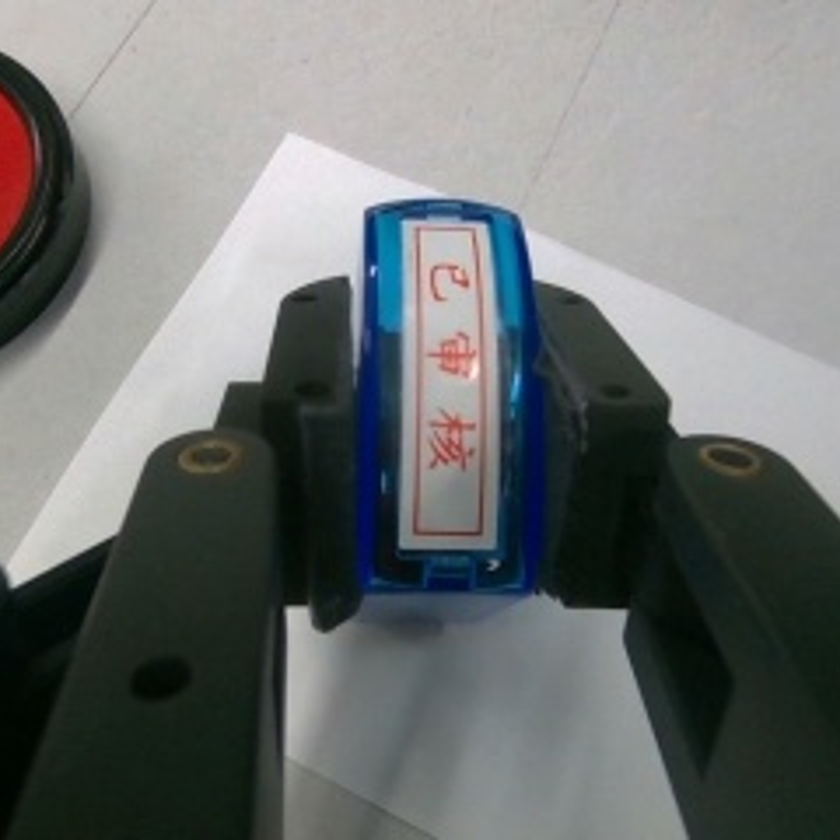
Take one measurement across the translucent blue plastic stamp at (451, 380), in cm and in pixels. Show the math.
Actual size ≈ 5.2 cm
Edges: (451, 201), (451, 589)
Apparent size = 589 − 201 = 388 px
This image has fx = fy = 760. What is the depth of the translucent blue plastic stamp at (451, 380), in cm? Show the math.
Depth = focal length × actual size ÷ apparent size = 760 × 5.2 ÷ 388 = 10.2 cm
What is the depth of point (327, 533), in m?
0.089
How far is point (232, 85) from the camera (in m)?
0.155
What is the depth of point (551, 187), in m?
0.150
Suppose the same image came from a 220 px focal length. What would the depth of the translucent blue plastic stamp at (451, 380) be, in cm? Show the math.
Depth = focal length × actual size ÷ apparent size = 220 × 5.2 ÷ 388 = 2.9 cm
